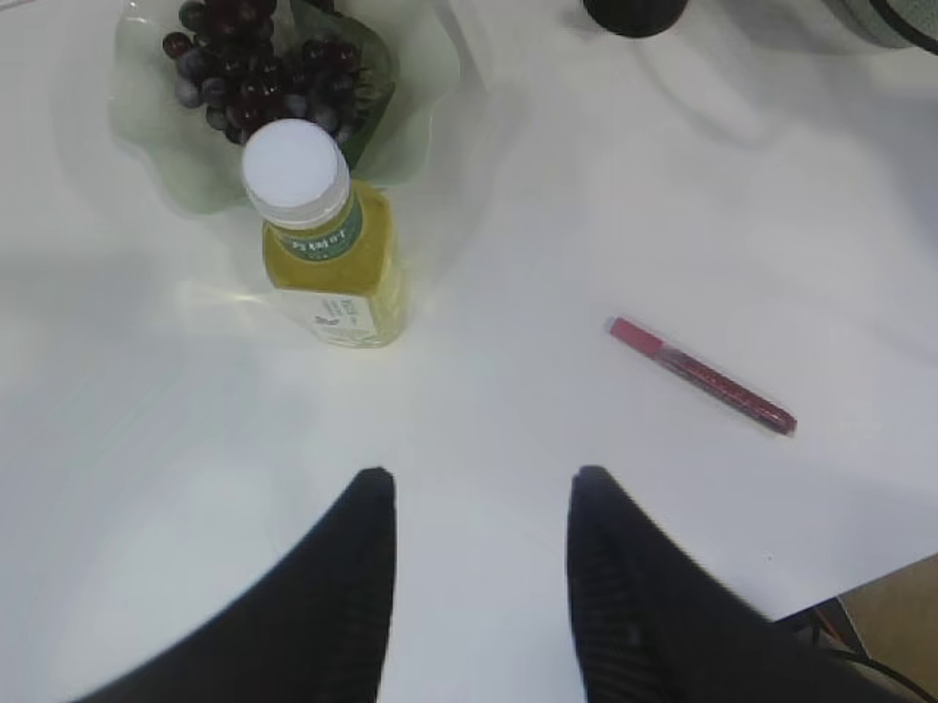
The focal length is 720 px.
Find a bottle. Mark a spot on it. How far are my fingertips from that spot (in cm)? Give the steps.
Where the fingertips would meet: at (484, 516), depth ~ 12.0 cm
Bottle: at (330, 240), depth ~ 31.7 cm
Ahead = object depth - fingertip depth = 31.7 - 12.0 = 19.7 cm
Right of the fingertips ~ -6.4 cm
Down from the fingertips ~ -6.9 cm
Straight-line distance = sqrt(ahead**2 + right**2 + down**2) = sqrt(19.7**2 + (-6.4)**2 + (-6.9)**2) = 21.8 cm
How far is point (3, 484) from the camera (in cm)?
45.1
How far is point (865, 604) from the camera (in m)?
1.220
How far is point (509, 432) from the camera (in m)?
0.463
